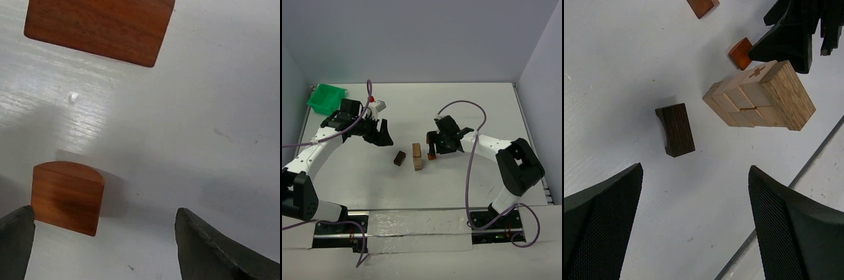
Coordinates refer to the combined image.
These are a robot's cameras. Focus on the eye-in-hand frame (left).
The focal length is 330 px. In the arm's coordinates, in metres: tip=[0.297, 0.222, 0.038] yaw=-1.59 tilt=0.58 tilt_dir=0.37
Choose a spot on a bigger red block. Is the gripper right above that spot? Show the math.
Bigger red block: pixel (99, 18)
Going straight down, the gripper lands at: (118, 192)
Offset right in the picture ≈ -0.001 m
Offset up in the picture ≈ 0.081 m
Picture right, in the arm's axes = (cos(yaw), sin(yaw)) = (cos(-1.59), sin(-1.59)) = (-0.019, -1.000)
Picture up, in the arm's axes = (-sin(yaw), cos(yaw)) = (1.000, -0.019)
Move = offset right * picture right + offset up * picture up = -0.001 * (-0.019, -1.000) + 0.081 * (1.000, -0.019) = (0.081, -0.001) m
Goal = tip + move = (0.297, 0.222) + (0.081, -0.001) = (0.378, 0.221) m
Distance to move = sqrt(0.081^2 + (-0.001)^2) = 0.081 m
Lined up (within 0.02 m)? 0.081 >= 0.02, so no
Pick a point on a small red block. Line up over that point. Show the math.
Small red block: pixel (67, 197)
Going straight down, the gripper lands at: (118, 192)
Offset right in the picture ≈ -0.021 m
Offset up in the picture ≈ 0.003 m
Picture right, in the arm's axes = (cos(yaw), sin(yaw)) = (cos(-1.59), sin(-1.59)) = (-0.019, -1.000)
Picture up, in the arm's axes = (-sin(yaw), cos(yaw)) = (1.000, -0.019)
Move = offset right * picture right + offset up * picture up = -0.021 * (-0.019, -1.000) + 0.003 * (1.000, -0.019) = (0.003, 0.021) m
Goal = tip + move = (0.297, 0.222) + (0.003, 0.021) = (0.300, 0.243) m
Distance to move = sqrt(0.003^2 + 0.021^2) = 0.021 m
Lined up before moving (within 0.02 m)? 0.021 >= 0.02, so no
